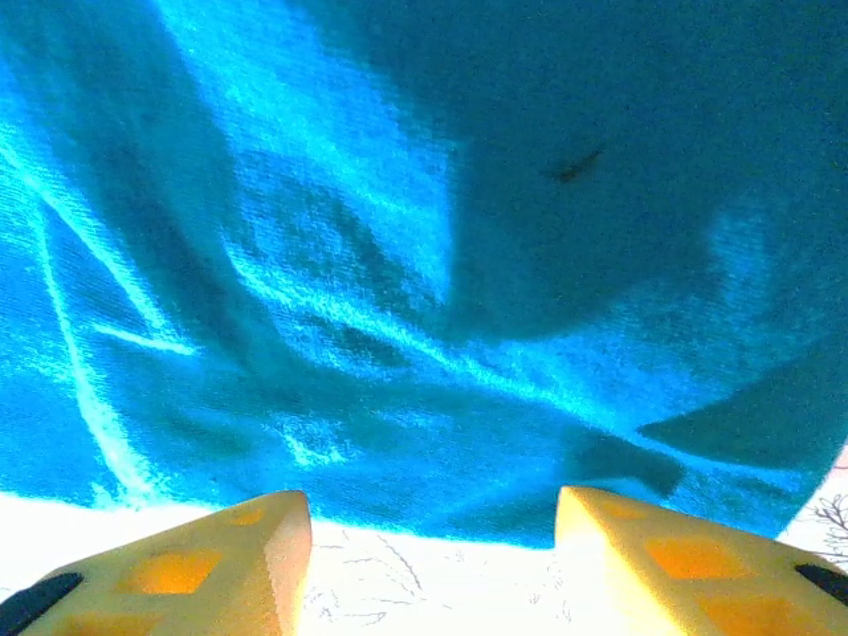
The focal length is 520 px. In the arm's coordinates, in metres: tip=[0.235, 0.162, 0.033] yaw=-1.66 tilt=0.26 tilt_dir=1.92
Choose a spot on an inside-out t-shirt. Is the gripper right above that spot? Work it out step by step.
Inside-out t-shirt: at (398, 199)
Spot straight below the gripper: (452, 448)
Offset right in the picture ≈ -0.008 m
Offset up in the picture ≈ 0.054 m
Picture right, in the arm's axes = (cos(yaw), sin(yaw)) = (cos(-1.66), sin(-1.66)) = (-0.089, -0.996)
Picture up, in the arm's axes = (-sin(yaw), cos(yaw)) = (0.996, -0.089)
Move = offset right × picture right + offset up × picture up = -0.008 × (-0.089, -0.996) + 0.054 × (0.996, -0.089) = (0.054, 0.003) m
New position = tip + move = (0.235, 0.162) + (0.054, 0.003) = (0.289, 0.165) m
Distance to move = √(0.054² + 0.003²) = 0.054 m
Lined up (within 0.02 m)? 0.054 ≥ 0.02, so no
